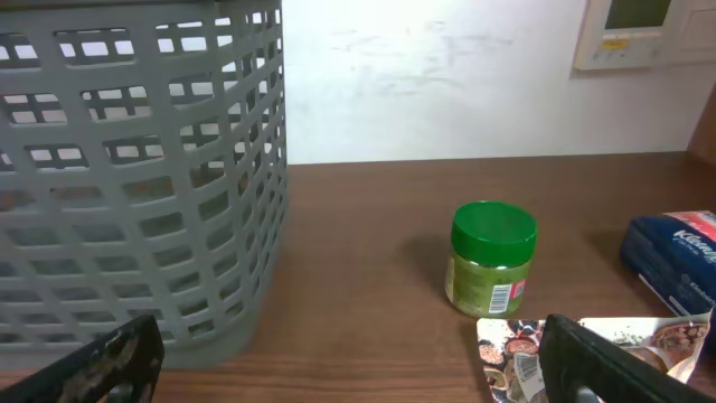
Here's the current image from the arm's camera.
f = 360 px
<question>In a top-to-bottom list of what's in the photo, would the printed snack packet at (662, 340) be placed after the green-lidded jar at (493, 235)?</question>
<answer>yes</answer>
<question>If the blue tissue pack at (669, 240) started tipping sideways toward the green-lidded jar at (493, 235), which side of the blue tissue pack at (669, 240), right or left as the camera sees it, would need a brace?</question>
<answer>left</answer>
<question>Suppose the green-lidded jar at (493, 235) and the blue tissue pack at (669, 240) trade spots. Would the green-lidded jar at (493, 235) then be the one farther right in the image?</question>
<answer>yes</answer>
